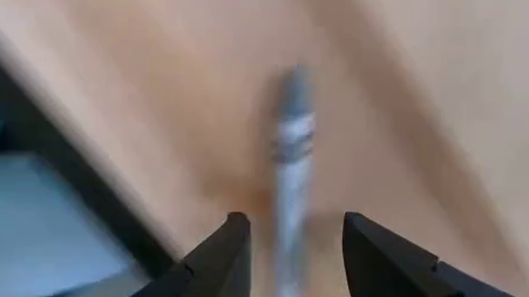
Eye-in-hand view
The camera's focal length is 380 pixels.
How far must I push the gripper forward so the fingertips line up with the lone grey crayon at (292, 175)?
0.005 meters.
